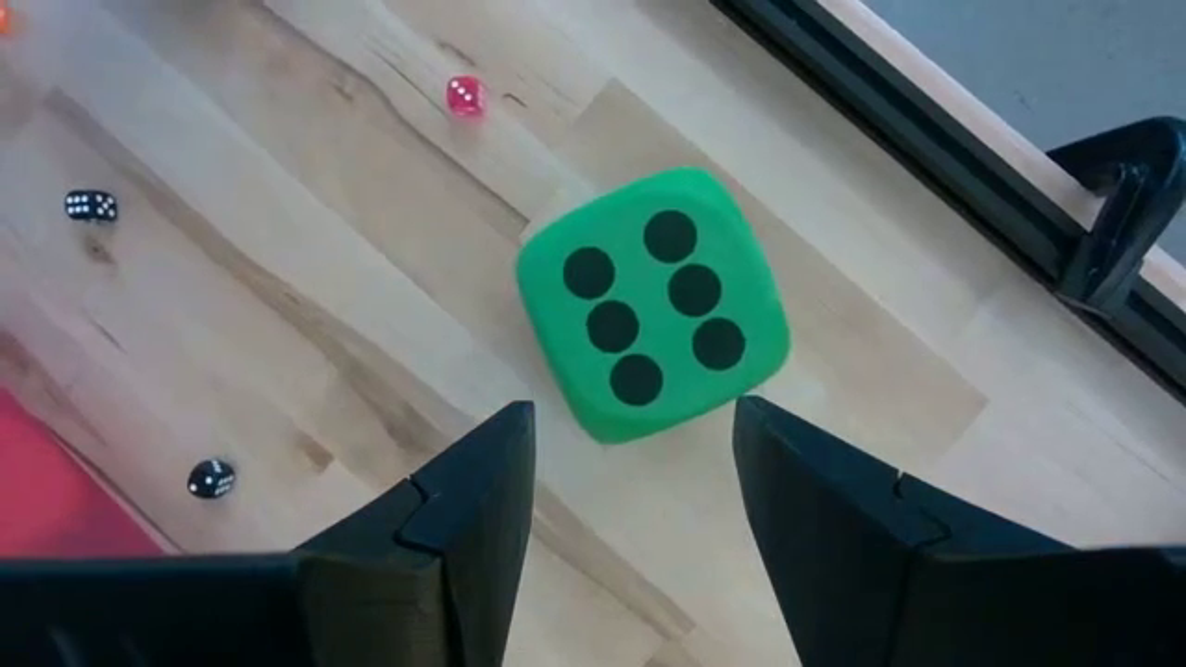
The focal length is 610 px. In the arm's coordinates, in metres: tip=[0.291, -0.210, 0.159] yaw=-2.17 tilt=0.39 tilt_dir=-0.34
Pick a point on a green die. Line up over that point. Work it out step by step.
Green die: pixel (649, 306)
Spot straight below the gripper: (650, 394)
Gap right in the image ≈ 0.000 m
Gap up in the image ≈ 0.028 m
Image right, in the arm's axes = (cos(yaw), sin(yaw)) = (cos(-2.17), sin(-2.17)) = (-0.564, -0.826)
Image up, in the arm's axes = (-sin(yaw), cos(yaw)) = (0.826, -0.564)
Move = gap right × image right + gap up × image up = 0.000 × (-0.564, -0.826) + 0.028 × (0.826, -0.564) = (0.023, -0.016) m
Target = tip + move = (0.291, -0.210) + (0.023, -0.016) = (0.314, -0.226) m
Length of the move = √(0.023² + (-0.016)²) = 0.028 m
Lined up already (within 0.02 m)? 0.028 ≥ 0.02, so no
